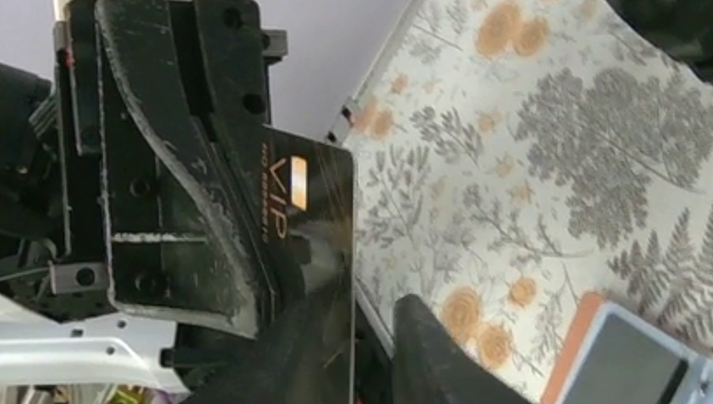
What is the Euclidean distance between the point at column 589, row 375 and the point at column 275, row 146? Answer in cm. about 25.3cm
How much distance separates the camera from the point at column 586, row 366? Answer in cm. about 40.5cm
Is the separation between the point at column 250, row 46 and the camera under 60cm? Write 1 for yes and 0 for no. 1
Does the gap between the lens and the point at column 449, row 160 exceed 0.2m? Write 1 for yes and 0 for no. 1
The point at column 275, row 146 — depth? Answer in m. about 0.226m
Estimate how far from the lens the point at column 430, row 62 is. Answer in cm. about 63.3cm
